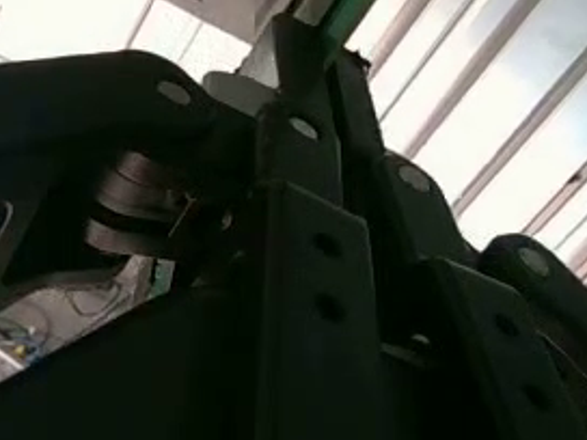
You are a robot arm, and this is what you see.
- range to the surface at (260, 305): 3 in
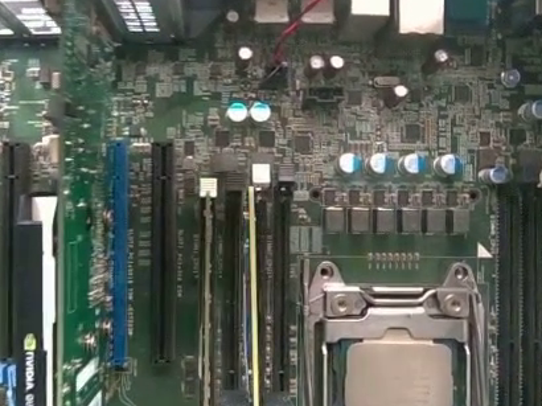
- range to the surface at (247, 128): 9 in
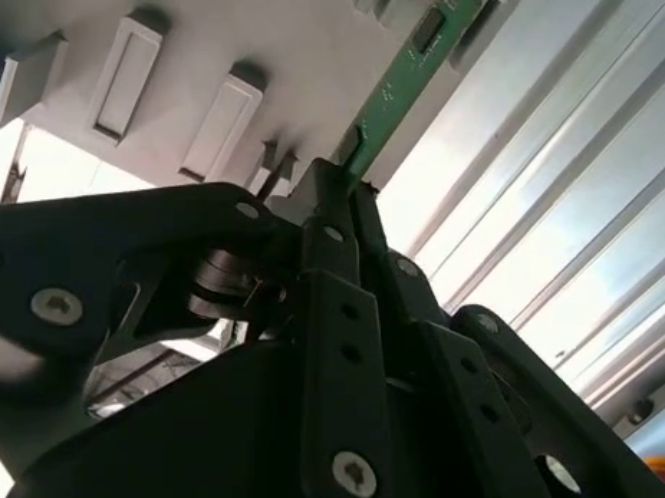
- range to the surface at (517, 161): 11 in
